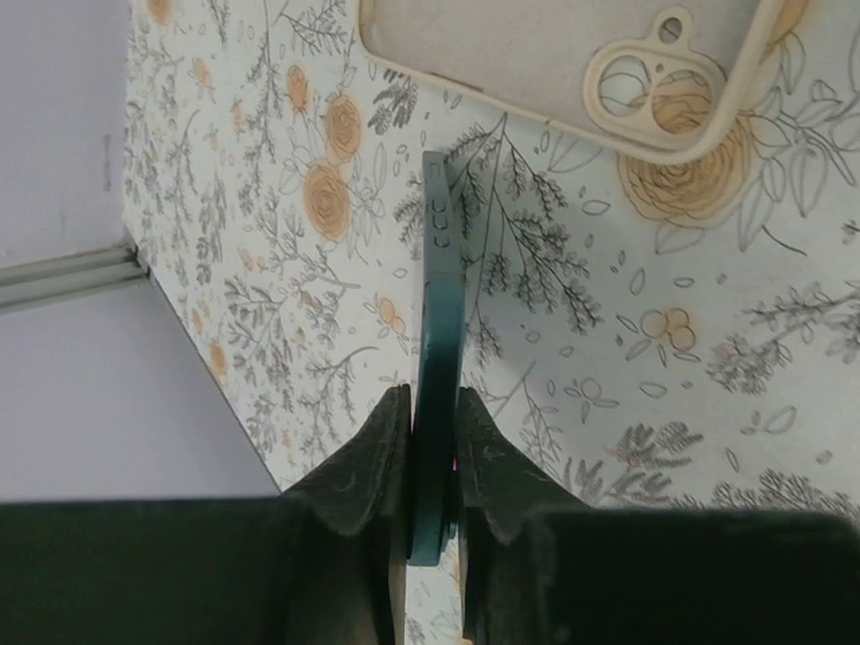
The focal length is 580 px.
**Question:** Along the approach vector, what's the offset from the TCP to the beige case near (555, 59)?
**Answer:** 3.8 inches

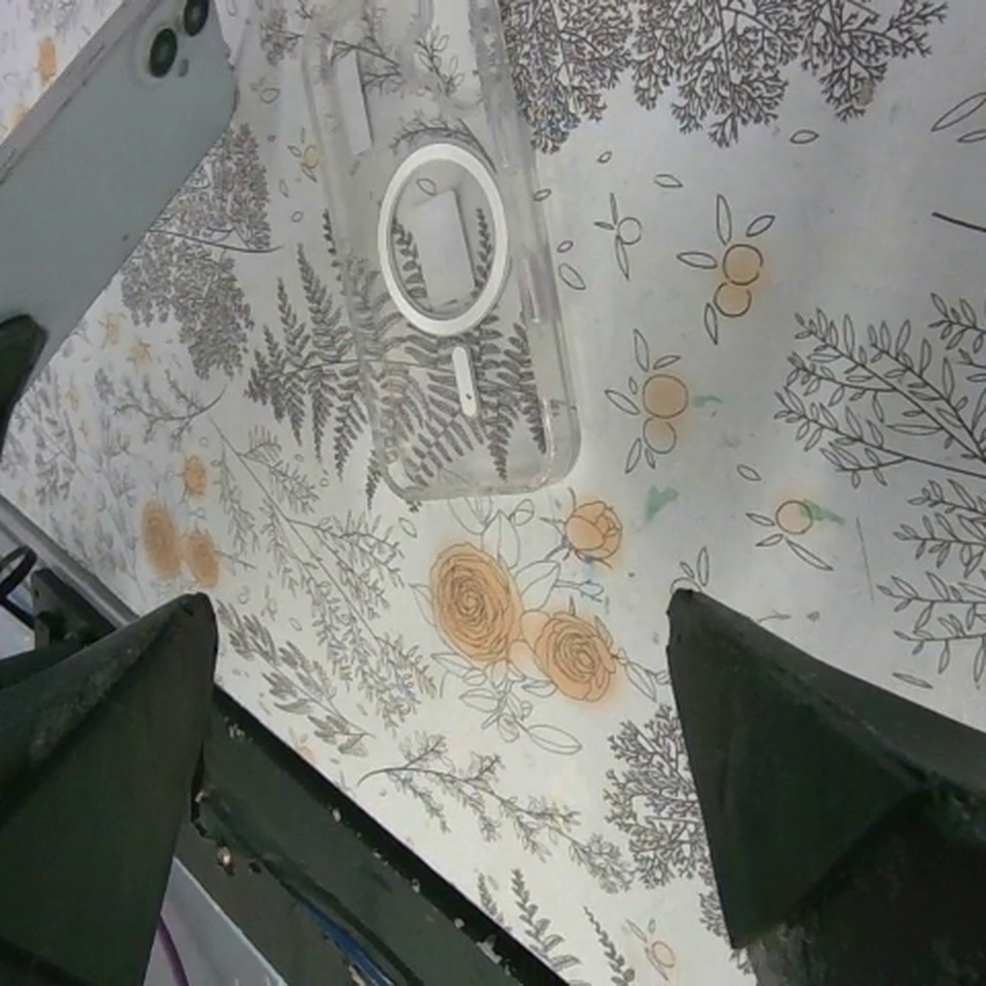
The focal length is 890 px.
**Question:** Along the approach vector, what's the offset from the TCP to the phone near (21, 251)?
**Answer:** 5.5 inches

